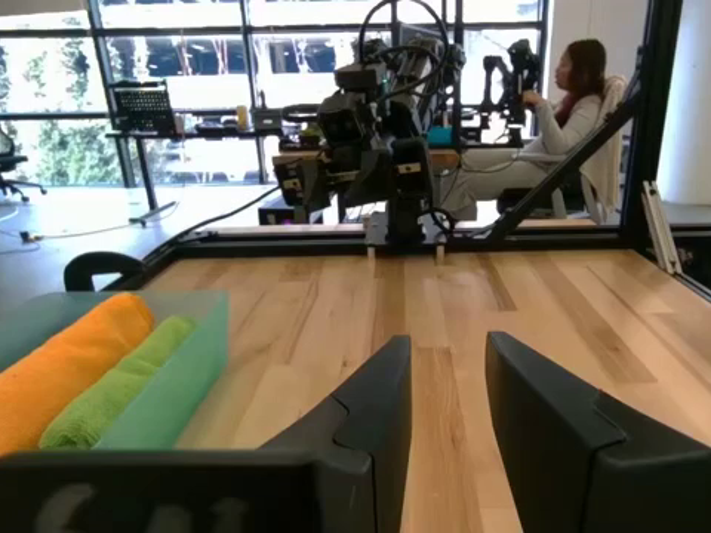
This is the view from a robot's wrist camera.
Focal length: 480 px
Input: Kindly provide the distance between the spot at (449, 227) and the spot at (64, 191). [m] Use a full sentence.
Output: As the crow flies, the spot at (449, 227) to the spot at (64, 191) is 4.143 m.
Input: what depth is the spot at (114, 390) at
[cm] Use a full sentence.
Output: Seen from the camera, the spot at (114, 390) lies at a depth of 33.8 cm.
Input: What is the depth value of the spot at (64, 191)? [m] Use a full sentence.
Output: The z-distance from the camera to the spot at (64, 191) is 4.047 m.
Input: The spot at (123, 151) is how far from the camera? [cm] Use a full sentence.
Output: The distance from the camera to the spot at (123, 151) is 368.9 cm.
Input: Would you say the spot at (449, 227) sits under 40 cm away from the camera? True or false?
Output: false
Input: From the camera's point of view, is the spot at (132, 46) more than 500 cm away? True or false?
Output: false
